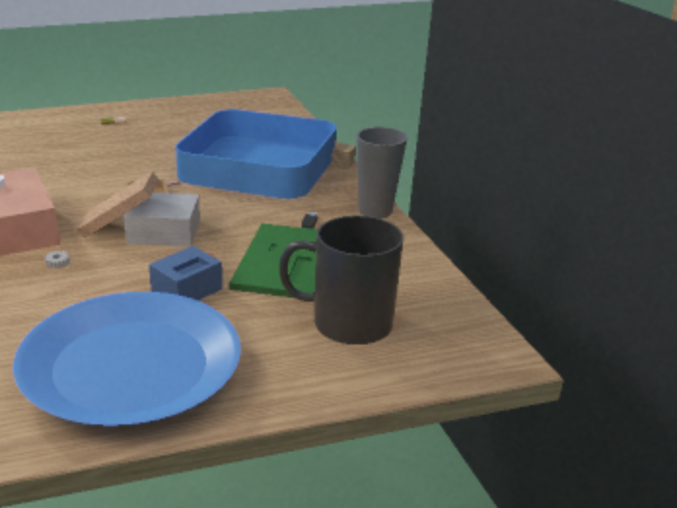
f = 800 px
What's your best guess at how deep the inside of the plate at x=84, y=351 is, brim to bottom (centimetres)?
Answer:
1.7 centimeters
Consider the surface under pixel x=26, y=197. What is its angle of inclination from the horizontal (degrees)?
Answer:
0°
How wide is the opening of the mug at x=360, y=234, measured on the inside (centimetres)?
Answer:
8.6 centimeters
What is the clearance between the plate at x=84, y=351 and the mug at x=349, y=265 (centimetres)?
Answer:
7.6 centimeters
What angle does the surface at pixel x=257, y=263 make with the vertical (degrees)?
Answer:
90°
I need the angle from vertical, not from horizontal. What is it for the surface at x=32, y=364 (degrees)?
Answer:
62°
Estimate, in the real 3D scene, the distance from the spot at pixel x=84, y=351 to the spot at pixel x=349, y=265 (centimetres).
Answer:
29.3 centimeters
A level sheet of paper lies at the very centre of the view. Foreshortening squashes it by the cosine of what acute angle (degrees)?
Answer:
61°
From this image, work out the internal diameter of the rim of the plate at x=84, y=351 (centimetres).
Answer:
22.2 centimeters
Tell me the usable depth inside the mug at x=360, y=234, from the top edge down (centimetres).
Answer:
10.9 centimeters
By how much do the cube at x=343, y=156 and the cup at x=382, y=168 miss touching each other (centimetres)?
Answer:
12.5 centimeters
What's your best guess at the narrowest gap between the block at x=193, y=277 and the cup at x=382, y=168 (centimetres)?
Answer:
26.8 centimeters
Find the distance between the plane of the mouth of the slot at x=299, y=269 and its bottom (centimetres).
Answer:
0.5 centimeters
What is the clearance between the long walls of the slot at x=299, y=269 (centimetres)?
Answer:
2.0 centimeters
